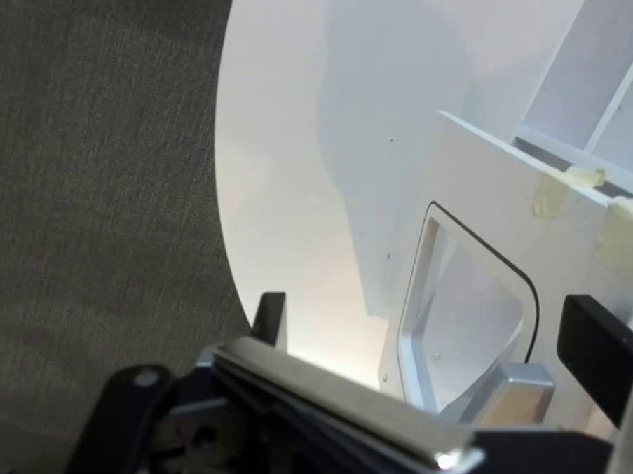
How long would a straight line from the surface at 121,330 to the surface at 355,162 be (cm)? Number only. 113.2
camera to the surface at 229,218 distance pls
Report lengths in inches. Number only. 20.2
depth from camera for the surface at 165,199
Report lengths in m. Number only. 1.270
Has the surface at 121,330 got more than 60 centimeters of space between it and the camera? yep
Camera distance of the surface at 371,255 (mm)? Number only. 524
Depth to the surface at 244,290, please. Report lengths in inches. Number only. 21.5
